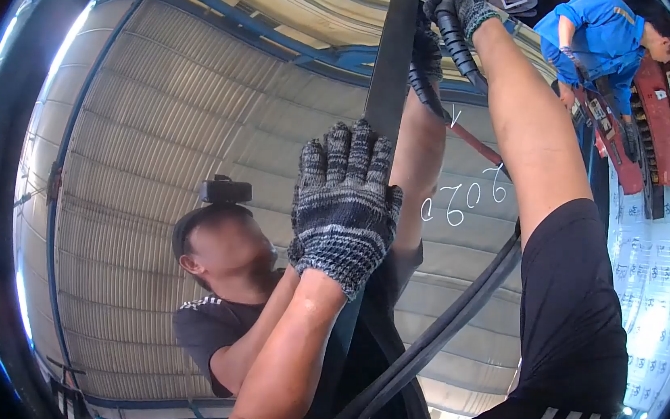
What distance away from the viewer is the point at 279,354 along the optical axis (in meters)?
0.23

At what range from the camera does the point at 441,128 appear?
0.46 meters

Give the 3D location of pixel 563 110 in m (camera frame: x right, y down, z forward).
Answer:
(0.223, -0.095, 0.148)

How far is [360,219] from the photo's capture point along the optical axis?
10.06 inches

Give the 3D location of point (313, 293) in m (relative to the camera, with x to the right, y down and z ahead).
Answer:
(-0.023, 0.086, 0.243)

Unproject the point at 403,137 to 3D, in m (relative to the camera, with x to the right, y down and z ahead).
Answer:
(0.155, -0.162, 0.525)

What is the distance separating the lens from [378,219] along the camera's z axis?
26.2 centimetres

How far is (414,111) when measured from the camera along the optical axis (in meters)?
0.50

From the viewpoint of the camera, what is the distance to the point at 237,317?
599 mm

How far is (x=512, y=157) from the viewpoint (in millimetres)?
203

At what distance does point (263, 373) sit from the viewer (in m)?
0.23

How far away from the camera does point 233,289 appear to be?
0.81 m
